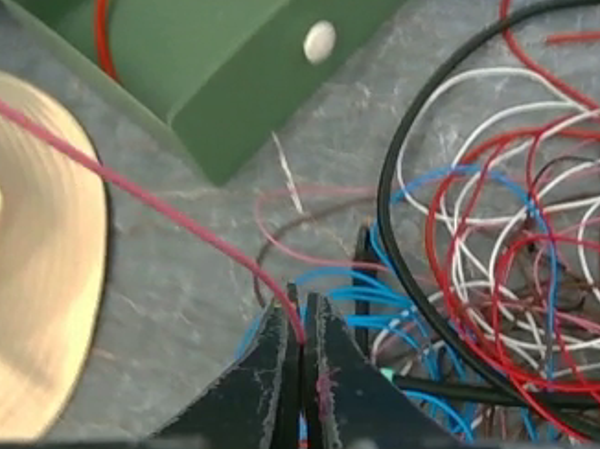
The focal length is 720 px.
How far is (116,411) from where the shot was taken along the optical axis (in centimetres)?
35.2

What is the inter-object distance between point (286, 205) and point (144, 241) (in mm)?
81

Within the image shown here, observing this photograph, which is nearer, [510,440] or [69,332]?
[510,440]

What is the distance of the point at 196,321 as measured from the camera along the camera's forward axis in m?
0.363

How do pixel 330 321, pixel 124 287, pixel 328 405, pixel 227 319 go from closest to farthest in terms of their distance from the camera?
pixel 328 405
pixel 330 321
pixel 227 319
pixel 124 287

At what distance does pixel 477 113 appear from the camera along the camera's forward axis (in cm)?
37.6

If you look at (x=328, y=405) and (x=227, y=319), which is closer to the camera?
(x=328, y=405)

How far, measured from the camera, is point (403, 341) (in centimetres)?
32.3

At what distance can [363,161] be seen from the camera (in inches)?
15.02

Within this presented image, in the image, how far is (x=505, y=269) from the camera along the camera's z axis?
32.7 cm

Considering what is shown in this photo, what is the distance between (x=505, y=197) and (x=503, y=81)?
7.3cm

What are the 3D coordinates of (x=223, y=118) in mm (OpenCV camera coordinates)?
(-38, -54, 365)

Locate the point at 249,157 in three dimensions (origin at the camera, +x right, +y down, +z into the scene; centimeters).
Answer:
(-2.8, -3.7, 39.9)

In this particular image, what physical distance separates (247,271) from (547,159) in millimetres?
160

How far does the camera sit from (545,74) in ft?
1.228

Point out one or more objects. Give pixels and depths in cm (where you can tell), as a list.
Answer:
- green bin (282, 67): 37.5 cm
- thin pink wire (46, 137)

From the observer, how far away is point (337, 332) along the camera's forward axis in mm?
119

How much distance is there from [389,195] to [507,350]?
90 millimetres
